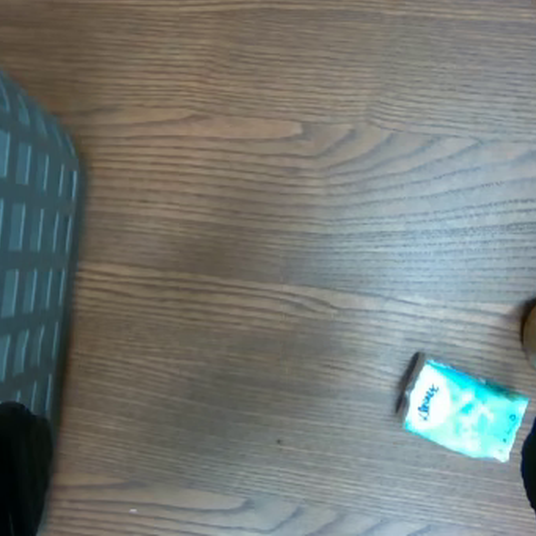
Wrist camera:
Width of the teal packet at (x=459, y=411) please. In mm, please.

approx. 50 mm

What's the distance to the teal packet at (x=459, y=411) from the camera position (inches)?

approx. 13.5 in

